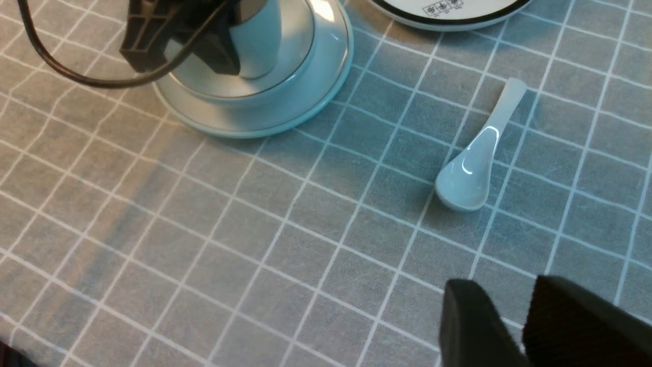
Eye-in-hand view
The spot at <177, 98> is 18 millimetres above the table.
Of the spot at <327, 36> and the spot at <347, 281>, the spot at <347, 281> is lower.
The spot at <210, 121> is 16 millimetres above the table.
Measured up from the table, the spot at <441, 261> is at 0 millimetres.
